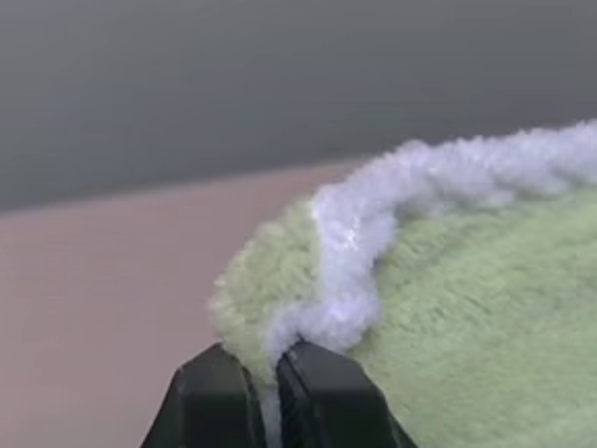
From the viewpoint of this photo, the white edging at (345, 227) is 10.2 centimetres away.
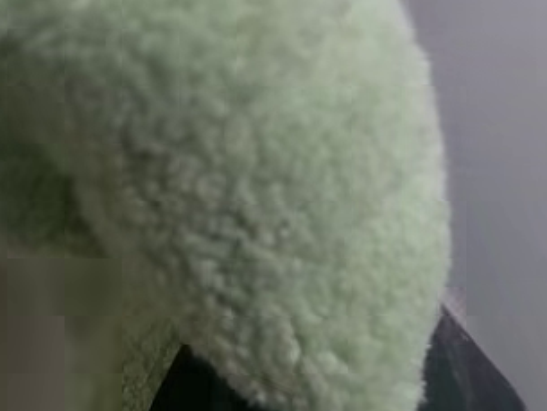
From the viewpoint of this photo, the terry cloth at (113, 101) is 5.2 centimetres away.
